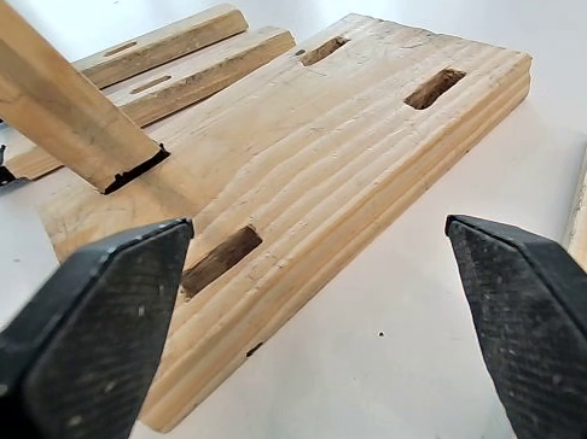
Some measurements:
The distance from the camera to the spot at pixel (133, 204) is 0.182 m.
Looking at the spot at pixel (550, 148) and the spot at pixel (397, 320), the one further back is the spot at pixel (550, 148).
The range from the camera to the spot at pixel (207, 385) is 0.138 m.
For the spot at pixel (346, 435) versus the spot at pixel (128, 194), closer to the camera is the spot at pixel (346, 435).
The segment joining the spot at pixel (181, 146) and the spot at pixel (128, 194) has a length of 0.038 m.
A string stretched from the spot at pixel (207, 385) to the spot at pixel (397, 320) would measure 0.075 m.
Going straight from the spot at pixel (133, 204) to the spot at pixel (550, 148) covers 0.203 m.
